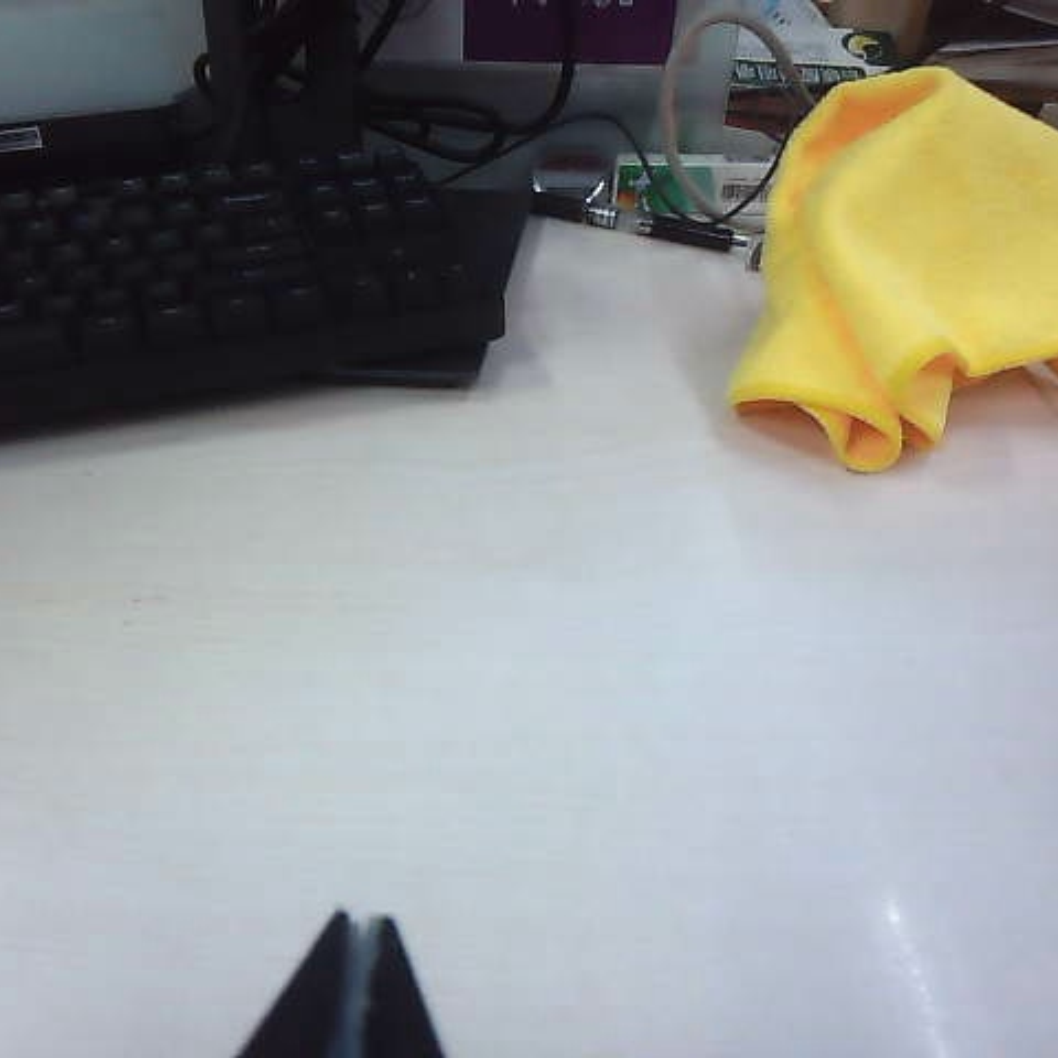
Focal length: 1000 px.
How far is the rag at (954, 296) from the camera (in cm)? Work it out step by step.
Physical size ~ 13.3 cm
Opposite edges: (923, 449), (995, 97)
Size in pixels = sqrt((995 - 923)**2 + (449 - 97)**2) = 359 px
Depth = focal length * physical size / size in pixels = 1000 * 13.3 / 359 = 37.0 cm
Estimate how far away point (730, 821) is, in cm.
24.8
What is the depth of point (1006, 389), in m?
0.417
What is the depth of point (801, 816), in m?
0.249
